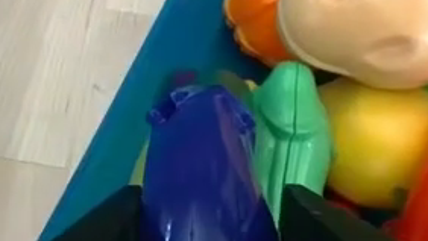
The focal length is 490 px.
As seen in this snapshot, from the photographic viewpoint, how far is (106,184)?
0.115 meters

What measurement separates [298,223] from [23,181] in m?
0.114

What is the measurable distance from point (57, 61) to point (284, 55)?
0.085m

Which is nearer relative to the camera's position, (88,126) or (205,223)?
(205,223)

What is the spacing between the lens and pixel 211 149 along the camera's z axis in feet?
0.312

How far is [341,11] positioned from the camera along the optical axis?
128 millimetres

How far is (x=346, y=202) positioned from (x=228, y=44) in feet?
0.233

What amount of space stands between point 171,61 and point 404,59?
0.200 ft

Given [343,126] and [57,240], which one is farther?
[343,126]

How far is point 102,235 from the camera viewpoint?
77mm

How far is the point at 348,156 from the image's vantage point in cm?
14.8

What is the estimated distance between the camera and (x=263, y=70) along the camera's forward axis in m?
0.187

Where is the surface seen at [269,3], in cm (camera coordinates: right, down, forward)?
(1.8, -3.8, 16.3)

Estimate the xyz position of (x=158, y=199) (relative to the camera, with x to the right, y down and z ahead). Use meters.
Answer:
(-0.011, 0.015, 0.093)

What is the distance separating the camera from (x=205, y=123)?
3.84 inches

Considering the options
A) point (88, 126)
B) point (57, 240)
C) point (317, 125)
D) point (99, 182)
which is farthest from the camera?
point (88, 126)

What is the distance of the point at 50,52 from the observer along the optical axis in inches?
7.23

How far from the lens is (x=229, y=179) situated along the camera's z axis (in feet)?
0.307

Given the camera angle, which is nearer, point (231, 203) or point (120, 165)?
point (231, 203)

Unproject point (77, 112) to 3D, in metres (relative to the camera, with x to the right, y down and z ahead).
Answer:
(-0.051, -0.003, 0.179)

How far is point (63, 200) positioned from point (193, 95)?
39mm

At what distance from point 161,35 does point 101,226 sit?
59mm

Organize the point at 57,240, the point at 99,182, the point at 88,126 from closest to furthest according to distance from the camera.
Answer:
the point at 57,240 < the point at 99,182 < the point at 88,126
